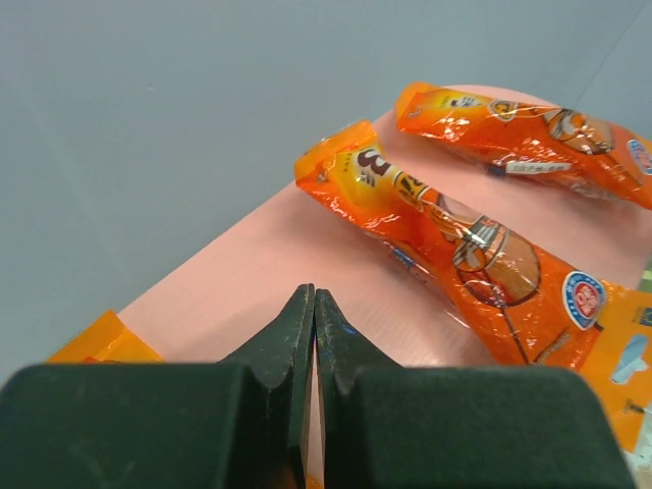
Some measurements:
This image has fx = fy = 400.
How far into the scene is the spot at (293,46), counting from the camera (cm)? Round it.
around 35 cm
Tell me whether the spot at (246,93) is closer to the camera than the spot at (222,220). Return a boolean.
true
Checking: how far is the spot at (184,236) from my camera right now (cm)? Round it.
around 44 cm
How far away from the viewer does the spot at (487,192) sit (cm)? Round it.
around 24 cm
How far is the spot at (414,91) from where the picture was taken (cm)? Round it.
around 27 cm
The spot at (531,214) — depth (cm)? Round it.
around 23 cm
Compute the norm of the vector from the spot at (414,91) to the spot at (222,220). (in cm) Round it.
around 27 cm
